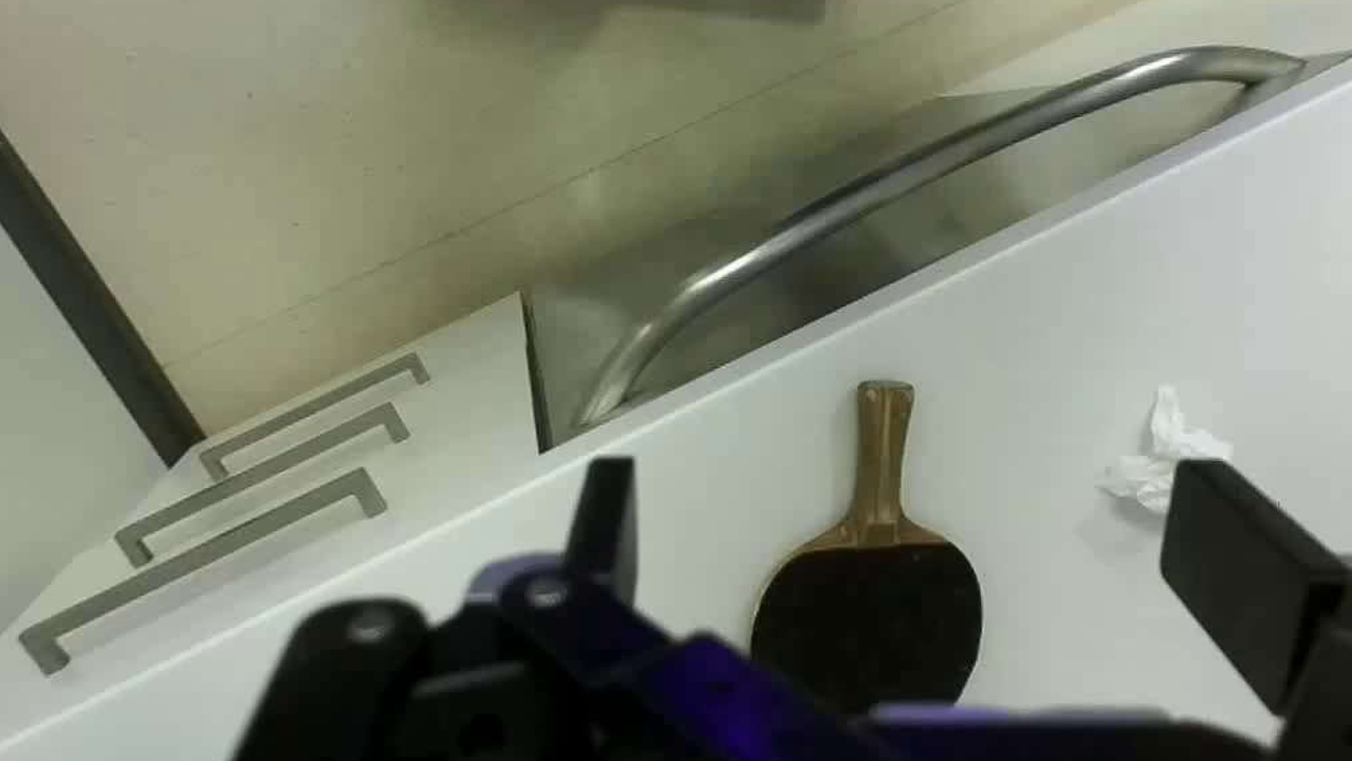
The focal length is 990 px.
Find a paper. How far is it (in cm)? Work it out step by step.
Position in the image: (1140, 476)
Edge pixels: (1121, 497), (1190, 427)
Apparent size = √((1190 − 1121)² + (497 − 427)²) = 98 px
Actual size ≈ 5.6 cm
Distance = focal length × actual size ÷ apparent size = 990 × 5.6 ÷ 98 = 56.6 cm
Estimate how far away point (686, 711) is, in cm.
8.7
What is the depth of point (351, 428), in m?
0.772
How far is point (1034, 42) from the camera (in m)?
1.017
